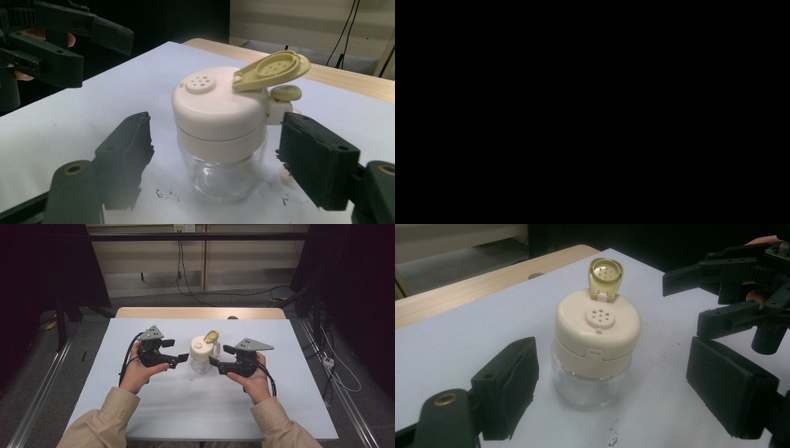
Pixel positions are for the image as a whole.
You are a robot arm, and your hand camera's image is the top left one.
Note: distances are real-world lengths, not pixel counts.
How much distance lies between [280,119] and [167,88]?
10.74 inches

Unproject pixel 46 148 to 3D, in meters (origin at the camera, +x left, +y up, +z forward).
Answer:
(0.228, -0.056, 0.303)

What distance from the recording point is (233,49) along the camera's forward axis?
0.538m

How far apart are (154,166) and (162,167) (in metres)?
0.011

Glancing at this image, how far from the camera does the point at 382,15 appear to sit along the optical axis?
1.044 meters

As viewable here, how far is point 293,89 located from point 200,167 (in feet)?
0.323

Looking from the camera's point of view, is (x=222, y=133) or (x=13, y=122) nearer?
(x=222, y=133)

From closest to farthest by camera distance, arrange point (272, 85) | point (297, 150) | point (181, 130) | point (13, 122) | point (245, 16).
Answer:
point (297, 150), point (272, 85), point (181, 130), point (13, 122), point (245, 16)

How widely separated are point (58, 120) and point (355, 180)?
416mm

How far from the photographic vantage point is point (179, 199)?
21.3 cm

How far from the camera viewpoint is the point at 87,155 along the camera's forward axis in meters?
0.282

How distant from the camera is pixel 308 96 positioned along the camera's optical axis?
31.6 cm

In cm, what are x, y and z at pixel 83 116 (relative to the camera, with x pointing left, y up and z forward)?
(20.2, -0.8, 35.7)

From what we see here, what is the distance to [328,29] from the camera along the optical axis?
1230 mm

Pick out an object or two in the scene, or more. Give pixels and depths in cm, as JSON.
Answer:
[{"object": "jar", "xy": [222, 140], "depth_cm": 14.5}]

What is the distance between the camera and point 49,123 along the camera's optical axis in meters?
0.354

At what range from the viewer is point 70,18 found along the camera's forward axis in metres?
0.177

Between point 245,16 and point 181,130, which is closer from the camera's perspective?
point 181,130
